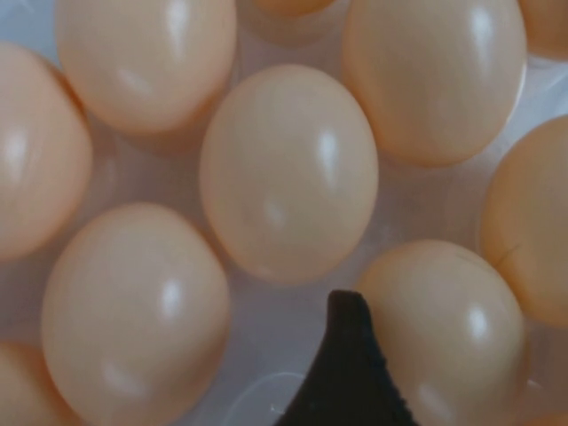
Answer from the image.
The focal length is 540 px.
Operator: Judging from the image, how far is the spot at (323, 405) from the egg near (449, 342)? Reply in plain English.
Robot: 5.2 centimetres or so.
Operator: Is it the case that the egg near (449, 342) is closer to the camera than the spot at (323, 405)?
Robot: no
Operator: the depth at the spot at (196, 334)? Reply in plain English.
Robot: Maybe 11.6 centimetres.
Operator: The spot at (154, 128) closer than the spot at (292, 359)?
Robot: yes
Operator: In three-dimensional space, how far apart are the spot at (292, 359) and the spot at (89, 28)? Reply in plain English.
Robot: Around 9.8 centimetres.
